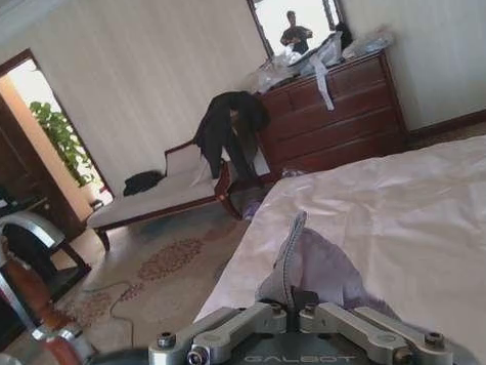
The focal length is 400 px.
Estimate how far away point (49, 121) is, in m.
5.430
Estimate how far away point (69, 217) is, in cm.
511.3
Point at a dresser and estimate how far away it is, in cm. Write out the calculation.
Location: (310, 138)
Opposite edges: (259, 136), (397, 99)
Size in the image = √((397 - 259)² + (136 - 99)²) = 143 px
True size ≈ 113.1 cm
Depth = focal length · true size / size in the image = 400 · 113.1 / 143 = 316.4 cm
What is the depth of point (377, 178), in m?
1.517
